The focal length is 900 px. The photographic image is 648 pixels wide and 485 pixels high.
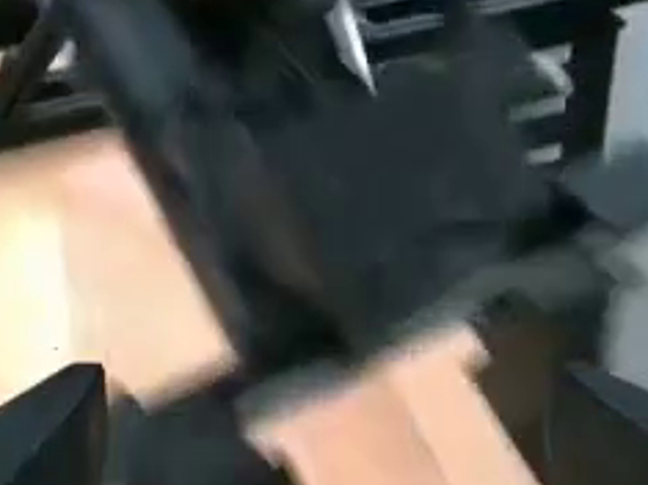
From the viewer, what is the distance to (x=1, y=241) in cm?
51.6

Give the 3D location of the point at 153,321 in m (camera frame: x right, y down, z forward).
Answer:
(-0.087, 0.040, 0.445)

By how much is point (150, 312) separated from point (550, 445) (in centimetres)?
35.8

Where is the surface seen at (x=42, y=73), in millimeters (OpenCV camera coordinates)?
(-190, -114, 584)

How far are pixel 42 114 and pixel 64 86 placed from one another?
37 mm

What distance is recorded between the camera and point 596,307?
8.70 inches

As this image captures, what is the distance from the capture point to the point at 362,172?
0.17 m

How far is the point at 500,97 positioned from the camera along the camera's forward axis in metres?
0.18

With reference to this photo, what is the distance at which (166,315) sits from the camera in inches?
17.57

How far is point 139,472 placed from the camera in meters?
0.19

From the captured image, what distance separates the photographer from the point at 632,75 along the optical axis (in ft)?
7.49

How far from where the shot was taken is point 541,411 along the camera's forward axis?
22.3 centimetres

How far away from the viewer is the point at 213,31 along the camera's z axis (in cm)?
18.8

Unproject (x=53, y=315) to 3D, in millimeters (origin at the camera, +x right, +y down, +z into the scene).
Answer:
(-141, 38, 454)

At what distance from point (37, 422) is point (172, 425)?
0.363 feet

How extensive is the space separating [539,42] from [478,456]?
39.8cm
